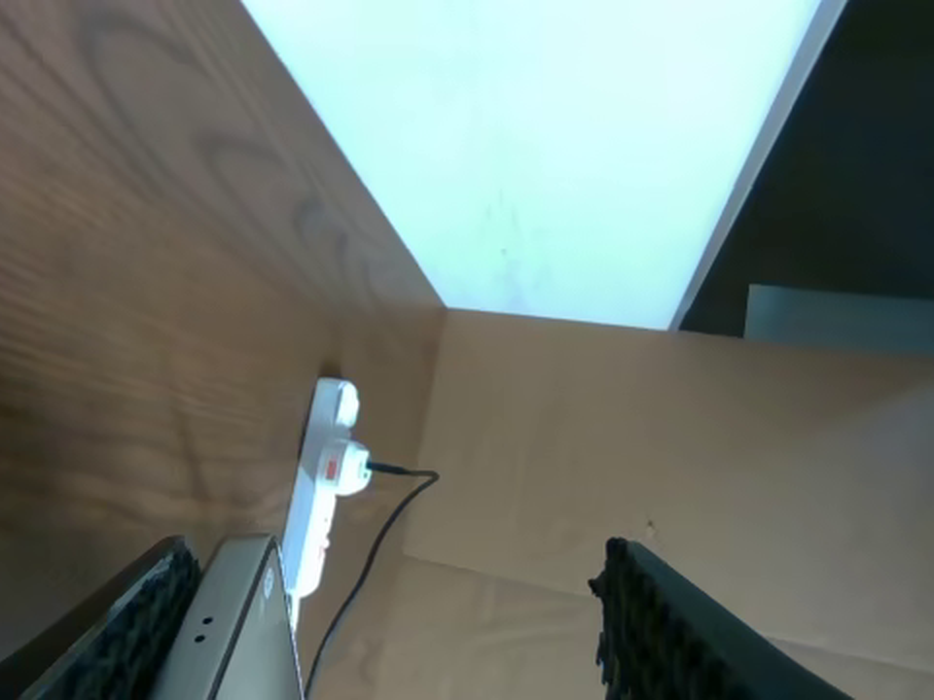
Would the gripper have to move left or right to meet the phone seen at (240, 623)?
I'd say left.
